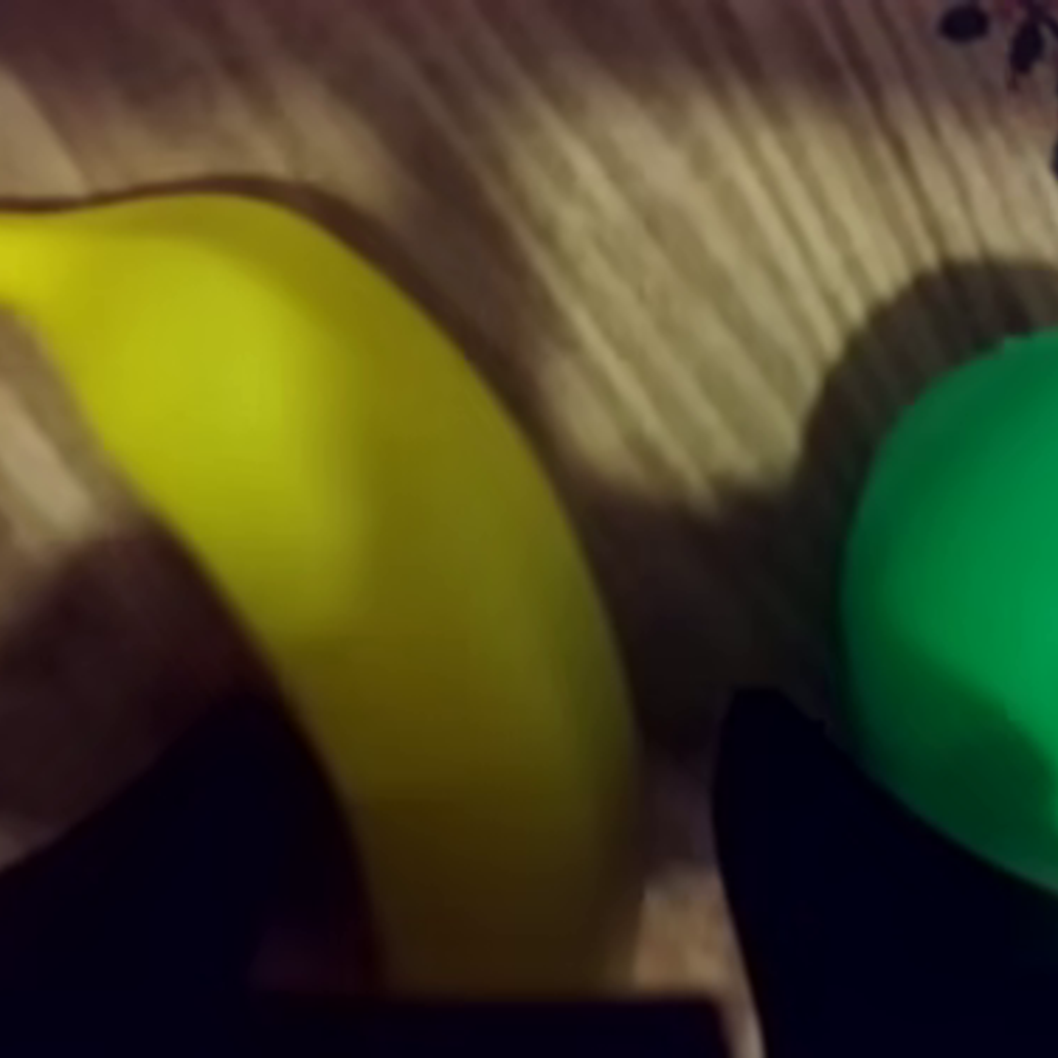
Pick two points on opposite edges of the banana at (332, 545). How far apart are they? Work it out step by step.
Real span ≈ 3.3 cm
Opposite edges: (235, 615), (510, 419)
Apparent span = √((510 - 235)² + (615 - 419)²) = 338 px
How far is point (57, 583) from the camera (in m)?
0.126
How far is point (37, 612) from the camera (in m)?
0.127
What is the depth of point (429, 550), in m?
0.098
